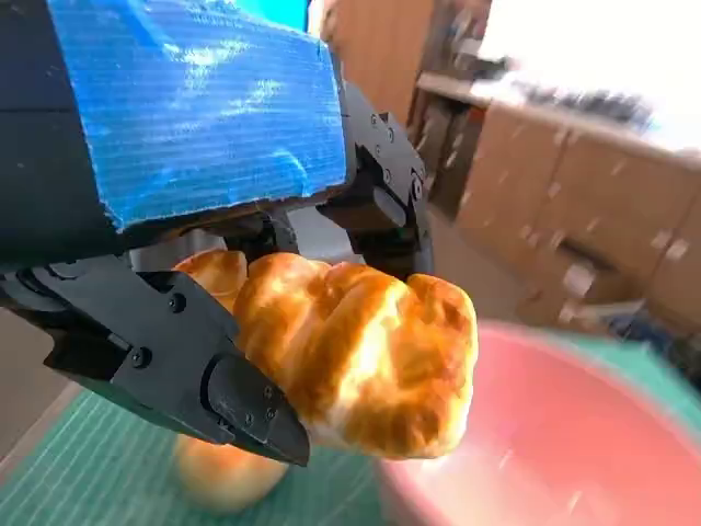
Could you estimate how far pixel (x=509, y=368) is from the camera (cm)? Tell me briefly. Seen from the camera, pixel (x=509, y=368) lies at a depth of 33.3cm.
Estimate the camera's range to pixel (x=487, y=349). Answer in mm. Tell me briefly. Pixel (x=487, y=349) is at a depth of 332mm.
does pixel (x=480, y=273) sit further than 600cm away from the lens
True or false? false
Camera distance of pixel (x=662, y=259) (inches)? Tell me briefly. Pixel (x=662, y=259) sits 62.8in from the camera.
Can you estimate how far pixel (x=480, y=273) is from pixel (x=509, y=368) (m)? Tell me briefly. The vector from pixel (x=509, y=368) to pixel (x=480, y=273) has a length of 2.040m.
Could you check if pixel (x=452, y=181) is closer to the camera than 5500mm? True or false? true
